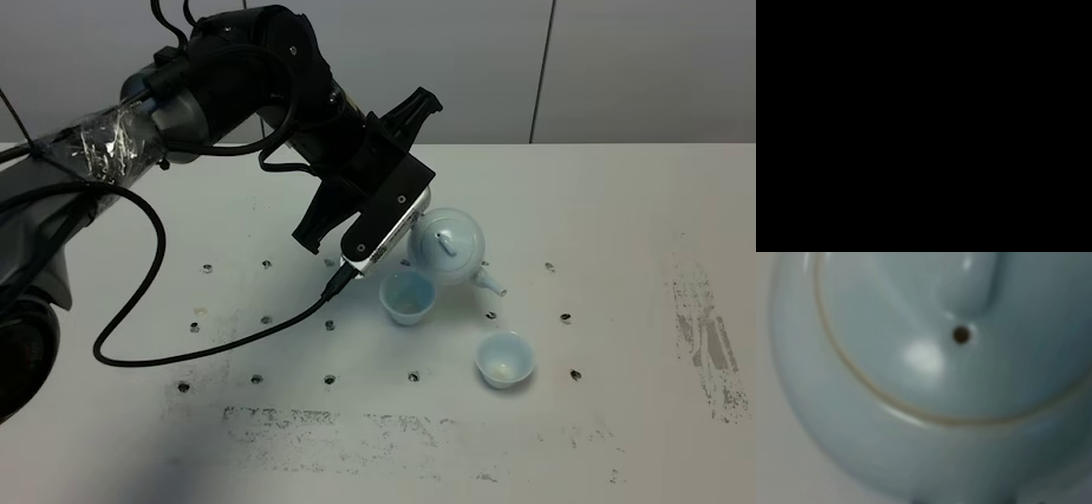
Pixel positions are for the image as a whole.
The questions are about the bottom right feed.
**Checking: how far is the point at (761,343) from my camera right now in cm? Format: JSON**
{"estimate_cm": 31.5}

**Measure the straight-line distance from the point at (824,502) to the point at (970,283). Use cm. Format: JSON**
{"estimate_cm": 24.8}

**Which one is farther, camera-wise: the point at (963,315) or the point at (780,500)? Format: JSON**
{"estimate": "point at (780,500)"}

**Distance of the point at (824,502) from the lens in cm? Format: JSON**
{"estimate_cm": 31.4}

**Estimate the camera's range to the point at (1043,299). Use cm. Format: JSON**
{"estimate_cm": 8.5}

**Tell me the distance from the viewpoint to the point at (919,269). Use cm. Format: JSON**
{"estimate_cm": 8.4}

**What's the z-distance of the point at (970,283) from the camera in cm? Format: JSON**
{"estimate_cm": 8.2}

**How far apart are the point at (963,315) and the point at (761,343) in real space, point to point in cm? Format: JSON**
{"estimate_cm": 24.6}

